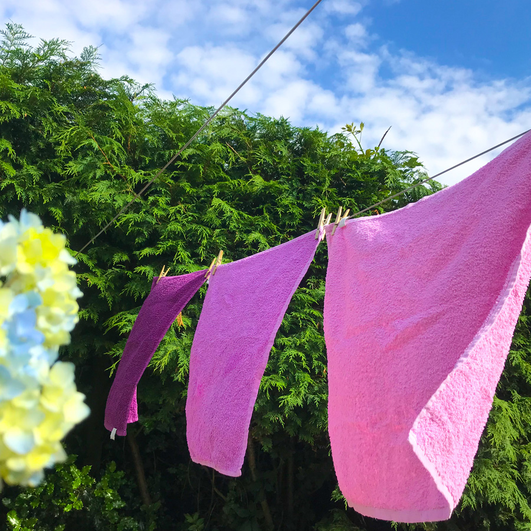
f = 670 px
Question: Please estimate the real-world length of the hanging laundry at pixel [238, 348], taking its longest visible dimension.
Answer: Probably 0.8 m.

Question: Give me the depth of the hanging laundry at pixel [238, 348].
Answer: Somewhere near 2.3 m.

